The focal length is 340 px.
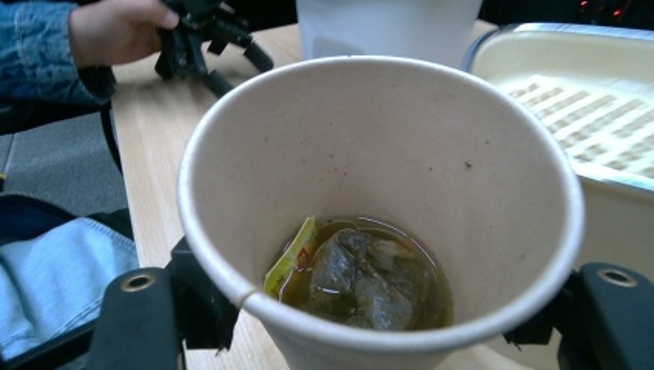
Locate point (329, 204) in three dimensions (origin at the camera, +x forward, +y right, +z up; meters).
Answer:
(0.146, 0.001, -0.008)

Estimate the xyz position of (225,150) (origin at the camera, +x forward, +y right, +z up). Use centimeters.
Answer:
(8.2, -2.5, 0.8)

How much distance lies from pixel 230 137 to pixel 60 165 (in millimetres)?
1659

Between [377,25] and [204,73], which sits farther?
[204,73]

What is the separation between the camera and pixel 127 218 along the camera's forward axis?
367 mm

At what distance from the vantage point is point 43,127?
1572 mm

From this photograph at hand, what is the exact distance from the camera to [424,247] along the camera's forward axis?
13.6cm

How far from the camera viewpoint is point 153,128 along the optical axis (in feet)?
1.17

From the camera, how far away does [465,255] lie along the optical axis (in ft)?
0.35

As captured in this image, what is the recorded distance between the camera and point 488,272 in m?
0.09

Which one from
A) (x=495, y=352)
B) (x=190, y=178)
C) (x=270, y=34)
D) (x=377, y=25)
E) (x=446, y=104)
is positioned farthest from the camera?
(x=270, y=34)

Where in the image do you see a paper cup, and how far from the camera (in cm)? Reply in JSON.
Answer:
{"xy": [386, 191], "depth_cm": 13.9}

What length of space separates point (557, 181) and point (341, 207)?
0.302 feet

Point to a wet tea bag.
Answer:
(358,281)

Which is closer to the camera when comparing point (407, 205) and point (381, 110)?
point (381, 110)

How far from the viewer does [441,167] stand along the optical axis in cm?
10.8

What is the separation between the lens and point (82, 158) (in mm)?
1389

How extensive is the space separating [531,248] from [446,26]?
289 millimetres

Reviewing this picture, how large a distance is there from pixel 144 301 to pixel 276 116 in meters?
0.06
